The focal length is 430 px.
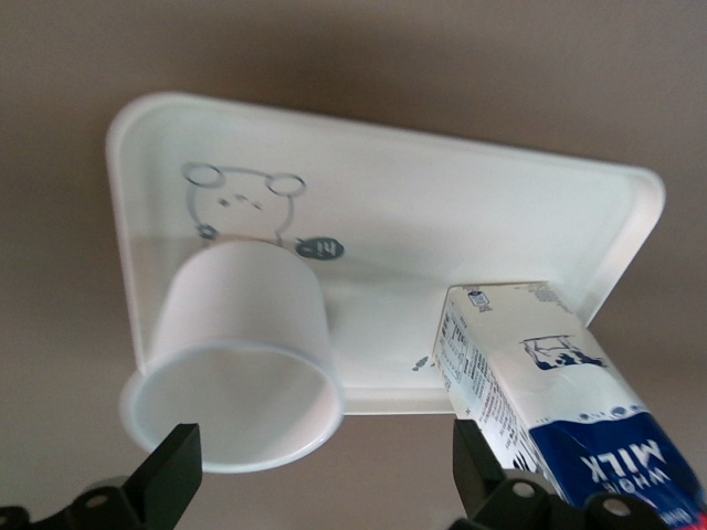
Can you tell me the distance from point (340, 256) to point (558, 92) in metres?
0.147

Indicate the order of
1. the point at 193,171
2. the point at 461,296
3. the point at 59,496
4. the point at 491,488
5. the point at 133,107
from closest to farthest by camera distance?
the point at 491,488
the point at 133,107
the point at 193,171
the point at 461,296
the point at 59,496

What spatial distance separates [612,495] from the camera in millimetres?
99

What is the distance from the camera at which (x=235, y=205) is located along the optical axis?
0.751ft

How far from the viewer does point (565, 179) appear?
0.250m

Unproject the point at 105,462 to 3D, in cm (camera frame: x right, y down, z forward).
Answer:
(-20.0, 15.3, 33.7)

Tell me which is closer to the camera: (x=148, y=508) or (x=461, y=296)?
(x=148, y=508)

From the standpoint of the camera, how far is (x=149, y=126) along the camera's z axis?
0.649ft

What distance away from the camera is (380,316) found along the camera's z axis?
0.292 m

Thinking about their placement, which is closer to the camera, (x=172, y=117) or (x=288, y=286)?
(x=172, y=117)

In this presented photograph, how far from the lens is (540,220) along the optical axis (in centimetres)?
26.4

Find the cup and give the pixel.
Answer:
(238, 353)

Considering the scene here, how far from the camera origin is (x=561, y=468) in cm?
18.9

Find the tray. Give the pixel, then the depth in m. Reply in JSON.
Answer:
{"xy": [442, 211], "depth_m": 0.250}

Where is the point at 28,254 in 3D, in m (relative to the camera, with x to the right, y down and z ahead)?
(-0.176, -0.008, 0.227)

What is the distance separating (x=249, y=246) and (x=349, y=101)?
95 mm

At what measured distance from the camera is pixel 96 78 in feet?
0.608

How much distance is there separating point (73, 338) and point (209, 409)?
10.5 centimetres

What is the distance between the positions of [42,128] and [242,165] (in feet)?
0.292
